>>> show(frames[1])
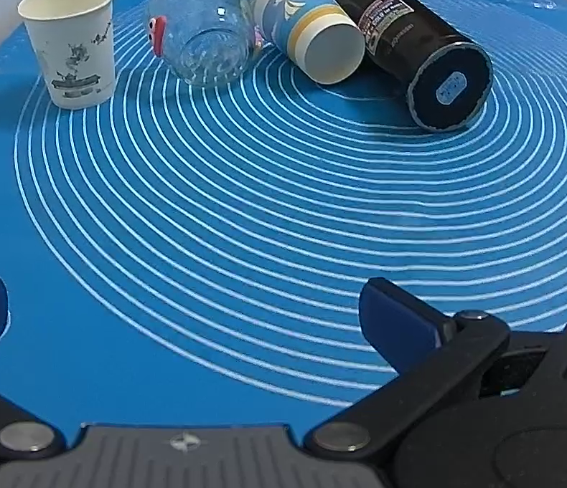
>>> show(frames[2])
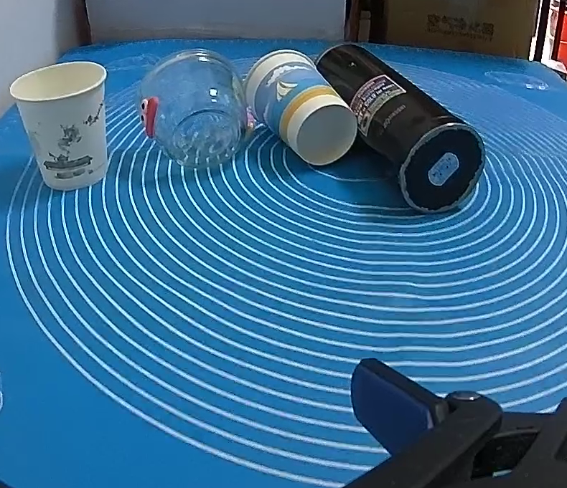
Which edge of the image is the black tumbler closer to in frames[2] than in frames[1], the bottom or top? bottom
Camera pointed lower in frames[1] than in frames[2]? yes
